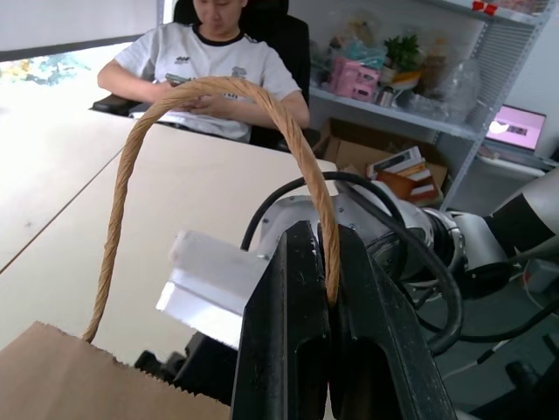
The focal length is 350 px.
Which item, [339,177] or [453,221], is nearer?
[339,177]

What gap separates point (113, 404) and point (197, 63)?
111.0 centimetres

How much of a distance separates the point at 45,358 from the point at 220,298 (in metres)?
0.050

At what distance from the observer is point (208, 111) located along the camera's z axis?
98.9 centimetres

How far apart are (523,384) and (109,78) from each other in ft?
4.065

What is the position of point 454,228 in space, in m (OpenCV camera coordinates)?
(0.151, 0.017, 0.293)

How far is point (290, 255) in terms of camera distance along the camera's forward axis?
2.93 inches

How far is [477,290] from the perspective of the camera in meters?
0.302

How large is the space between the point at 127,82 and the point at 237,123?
0.347m

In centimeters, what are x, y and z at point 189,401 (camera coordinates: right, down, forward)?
(-2.5, 5.5, 9.8)

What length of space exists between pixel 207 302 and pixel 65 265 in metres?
0.313

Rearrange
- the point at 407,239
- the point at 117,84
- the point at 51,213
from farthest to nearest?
the point at 117,84
the point at 51,213
the point at 407,239

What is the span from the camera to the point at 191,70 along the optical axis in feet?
3.479

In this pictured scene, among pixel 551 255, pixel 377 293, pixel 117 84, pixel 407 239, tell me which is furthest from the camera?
pixel 117 84

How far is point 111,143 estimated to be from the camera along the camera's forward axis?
591 millimetres

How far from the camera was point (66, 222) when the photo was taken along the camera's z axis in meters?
0.401

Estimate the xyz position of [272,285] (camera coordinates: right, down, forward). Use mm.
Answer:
(-1, 15, 68)

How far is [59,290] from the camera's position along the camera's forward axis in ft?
1.057

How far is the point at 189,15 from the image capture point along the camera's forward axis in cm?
108.6

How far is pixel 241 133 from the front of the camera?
1.054 meters

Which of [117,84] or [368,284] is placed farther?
[117,84]

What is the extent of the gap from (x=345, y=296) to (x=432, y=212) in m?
0.267

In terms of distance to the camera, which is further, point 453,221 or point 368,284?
point 453,221
